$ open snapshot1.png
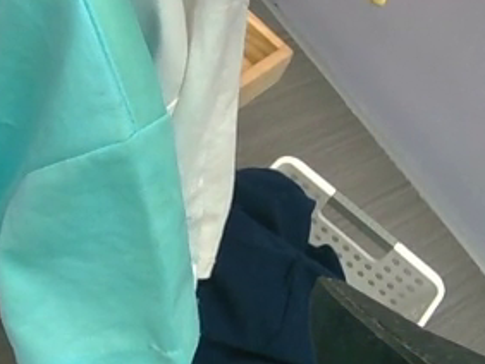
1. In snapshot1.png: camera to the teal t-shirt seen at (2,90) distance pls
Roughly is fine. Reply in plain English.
Looking through the camera, the teal t-shirt seen at (2,90) is about 304 millimetres away.
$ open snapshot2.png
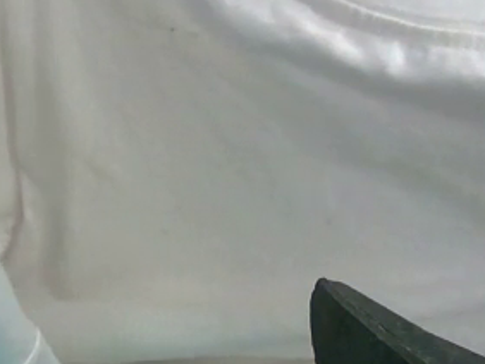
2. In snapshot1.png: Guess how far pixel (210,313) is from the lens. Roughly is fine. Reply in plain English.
The depth of pixel (210,313) is 482 millimetres.
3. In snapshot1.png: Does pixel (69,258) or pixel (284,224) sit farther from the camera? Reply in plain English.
Of the pair pixel (69,258) and pixel (284,224), the one farther out is pixel (284,224).
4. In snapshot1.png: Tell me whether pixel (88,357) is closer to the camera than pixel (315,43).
yes
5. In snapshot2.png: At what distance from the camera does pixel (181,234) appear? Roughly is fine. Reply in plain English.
The depth of pixel (181,234) is 305 millimetres.
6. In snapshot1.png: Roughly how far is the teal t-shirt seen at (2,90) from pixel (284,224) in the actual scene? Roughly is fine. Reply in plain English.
The teal t-shirt seen at (2,90) and pixel (284,224) sit about 319 millimetres from each other.
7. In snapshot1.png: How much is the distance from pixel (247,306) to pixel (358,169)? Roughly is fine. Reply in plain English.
Measured in 3D, the distance from pixel (247,306) to pixel (358,169) is 411 millimetres.
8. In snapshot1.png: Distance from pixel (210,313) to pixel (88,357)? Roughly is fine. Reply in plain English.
The direct distance between pixel (88,357) and pixel (210,313) works out to 158 millimetres.
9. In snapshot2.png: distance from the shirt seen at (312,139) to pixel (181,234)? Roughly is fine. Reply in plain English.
A string stretched from the shirt seen at (312,139) to pixel (181,234) would measure 85 millimetres.
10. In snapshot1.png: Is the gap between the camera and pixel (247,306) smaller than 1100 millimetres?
yes
